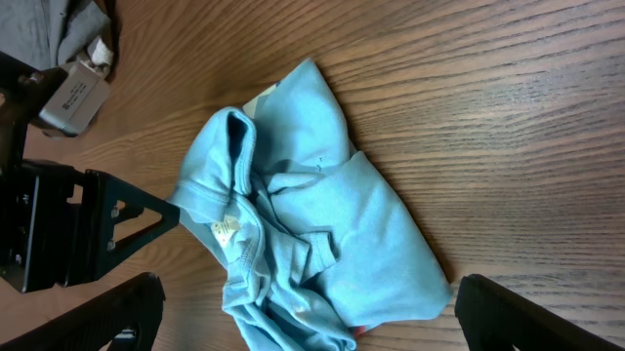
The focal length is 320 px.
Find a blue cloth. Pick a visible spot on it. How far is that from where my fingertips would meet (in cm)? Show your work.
Where the fingertips would meet: pixel (309, 290), depth ≈ 9.5 cm
Blue cloth: pixel (296, 214), depth ≈ 23.3 cm
Forward = object depth - fingertip depth = 23.3 - 9.5 = 13.8 cm
Right of the fingertips ≈ -1.0 cm
Down from the fingertips ≈ -0.6 cm
Total distance = √(forward² + right² + down²) = √(13.8² + (-1.0)² + (-0.6)²) = 13.8 cm
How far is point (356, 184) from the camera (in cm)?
21.1
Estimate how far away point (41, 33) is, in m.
0.429
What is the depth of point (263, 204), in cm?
24.4
